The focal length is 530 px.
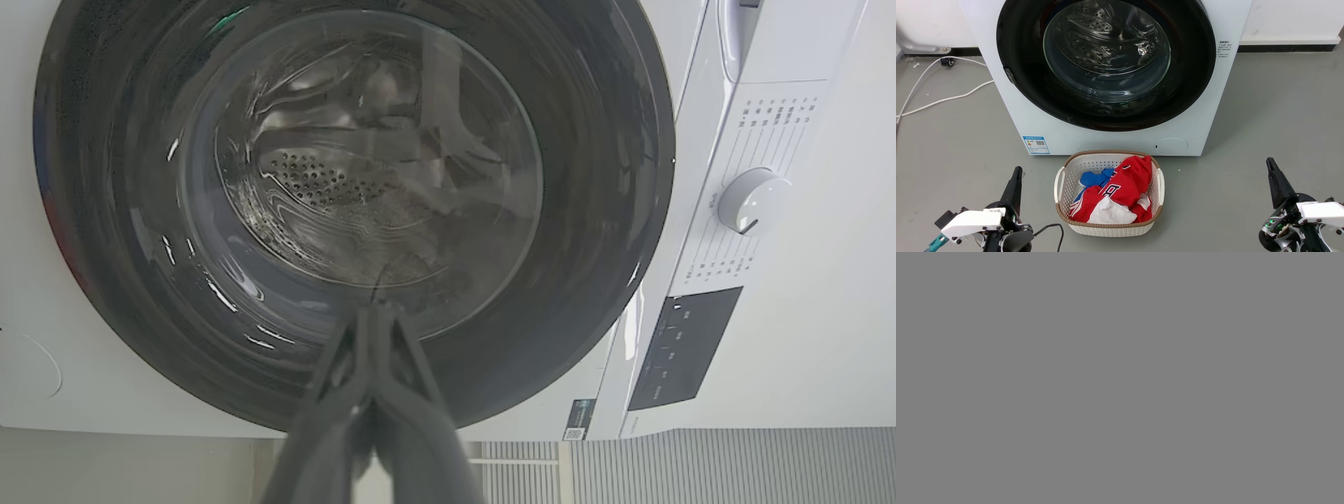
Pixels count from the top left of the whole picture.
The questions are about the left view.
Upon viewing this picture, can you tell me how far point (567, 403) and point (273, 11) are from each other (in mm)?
462

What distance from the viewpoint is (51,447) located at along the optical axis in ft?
2.238

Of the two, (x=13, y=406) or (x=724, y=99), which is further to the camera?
(x=13, y=406)

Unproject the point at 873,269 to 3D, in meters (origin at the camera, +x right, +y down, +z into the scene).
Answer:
(0.438, 0.018, 0.571)

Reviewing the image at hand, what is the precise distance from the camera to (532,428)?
58.3cm

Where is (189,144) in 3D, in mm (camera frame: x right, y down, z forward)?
(-216, -90, 424)

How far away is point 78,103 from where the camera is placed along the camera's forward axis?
357 mm

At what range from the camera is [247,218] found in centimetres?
49.5

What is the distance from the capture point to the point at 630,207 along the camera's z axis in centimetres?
42.3

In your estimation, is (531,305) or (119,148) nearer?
(119,148)

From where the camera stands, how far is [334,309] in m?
0.538

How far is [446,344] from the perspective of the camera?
0.502 m

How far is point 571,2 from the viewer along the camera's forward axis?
35.6cm

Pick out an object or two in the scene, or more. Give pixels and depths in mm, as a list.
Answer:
- white knob (751, 201): 467 mm

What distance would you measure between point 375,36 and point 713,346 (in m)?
0.461

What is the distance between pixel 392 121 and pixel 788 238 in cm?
39.6

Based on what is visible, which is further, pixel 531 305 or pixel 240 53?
pixel 531 305

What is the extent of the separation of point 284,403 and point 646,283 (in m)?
0.361
